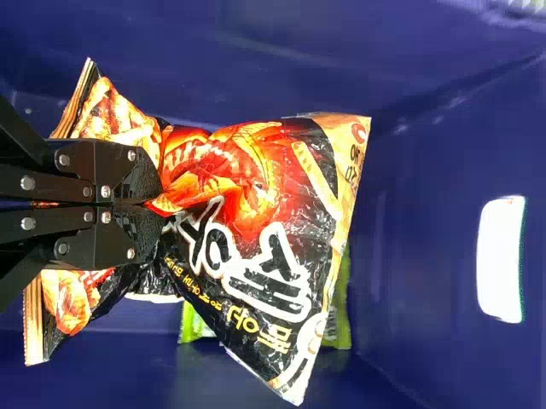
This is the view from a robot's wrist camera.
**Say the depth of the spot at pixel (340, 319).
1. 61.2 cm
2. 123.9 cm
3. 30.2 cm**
3

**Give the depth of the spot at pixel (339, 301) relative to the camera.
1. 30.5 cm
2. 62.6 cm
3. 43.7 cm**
1

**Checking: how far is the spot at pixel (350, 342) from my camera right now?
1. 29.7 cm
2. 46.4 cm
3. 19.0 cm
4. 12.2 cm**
1

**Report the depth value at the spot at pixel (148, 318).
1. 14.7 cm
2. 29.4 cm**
2

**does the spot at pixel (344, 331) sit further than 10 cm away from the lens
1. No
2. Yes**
2

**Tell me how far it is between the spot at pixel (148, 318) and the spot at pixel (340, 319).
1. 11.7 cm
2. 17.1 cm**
2

